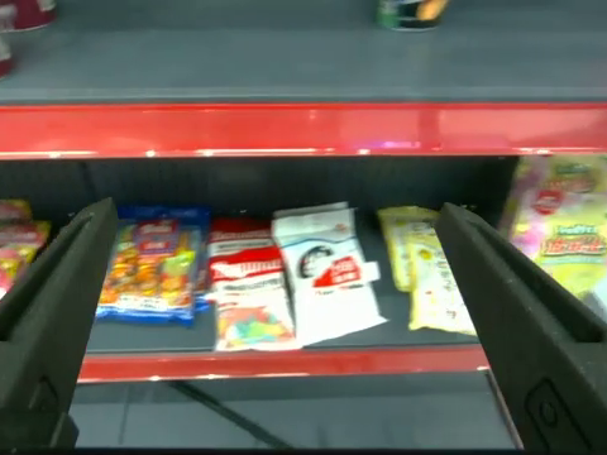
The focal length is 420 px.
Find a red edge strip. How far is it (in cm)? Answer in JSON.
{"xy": [326, 128], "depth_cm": 31.9}
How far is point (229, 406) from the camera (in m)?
0.930
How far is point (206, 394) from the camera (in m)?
0.942
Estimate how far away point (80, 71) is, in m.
0.343
